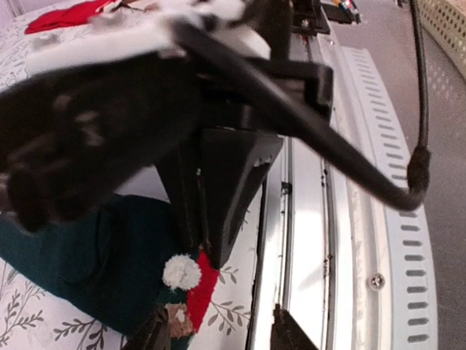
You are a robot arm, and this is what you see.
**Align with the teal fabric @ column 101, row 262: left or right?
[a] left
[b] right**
a

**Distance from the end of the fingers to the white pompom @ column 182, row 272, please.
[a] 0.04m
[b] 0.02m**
a

